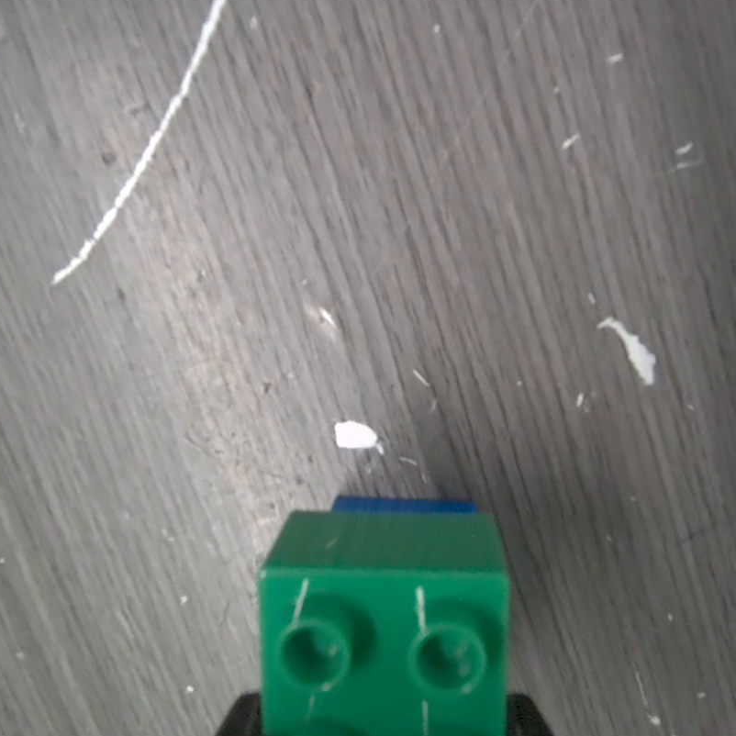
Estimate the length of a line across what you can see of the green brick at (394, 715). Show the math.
Actual size ≈ 3.1 cm
Opposite edges: (263, 715), (505, 715)
Size in the image = 505 - 263 = 242 px
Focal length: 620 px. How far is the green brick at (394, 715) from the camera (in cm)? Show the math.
Distance = focal length * actual size / size in the image = 620 * 3.1 / 242 = 7.9 cm
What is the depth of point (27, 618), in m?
0.149
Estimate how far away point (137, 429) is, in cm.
13.8
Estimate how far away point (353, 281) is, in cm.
12.9
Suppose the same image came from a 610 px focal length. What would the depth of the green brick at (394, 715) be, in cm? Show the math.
Distance = focal length * actual size / size in the image = 610 * 3.1 / 242 = 7.8 cm
